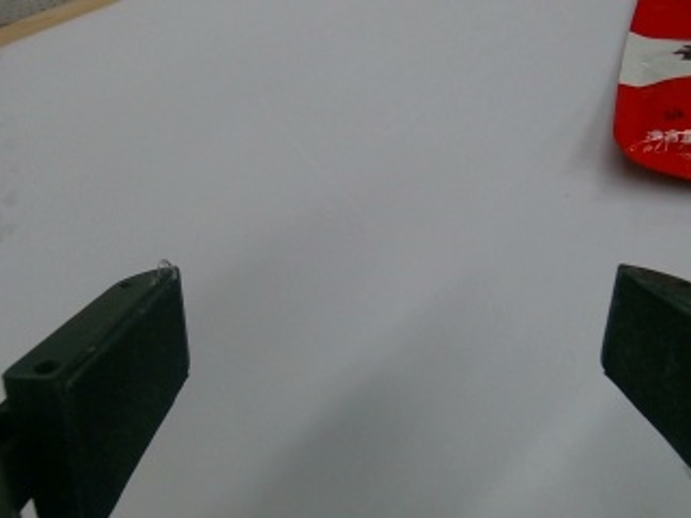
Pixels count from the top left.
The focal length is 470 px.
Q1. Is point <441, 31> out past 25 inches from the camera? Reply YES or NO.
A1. NO

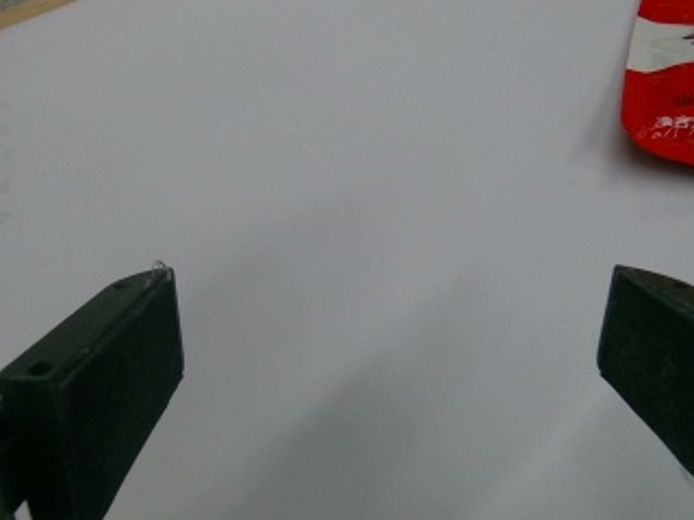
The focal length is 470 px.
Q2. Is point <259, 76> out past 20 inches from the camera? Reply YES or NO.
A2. NO

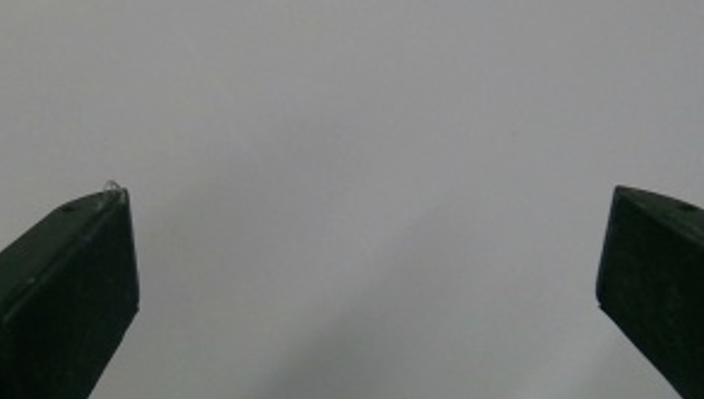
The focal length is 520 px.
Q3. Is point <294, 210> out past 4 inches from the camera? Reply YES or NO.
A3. YES

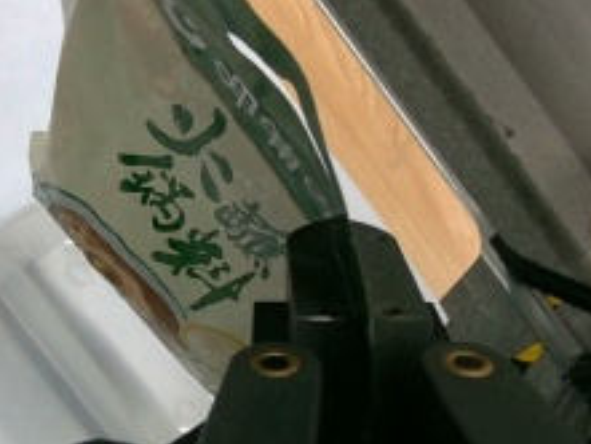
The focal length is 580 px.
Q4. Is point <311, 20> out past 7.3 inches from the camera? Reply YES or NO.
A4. YES

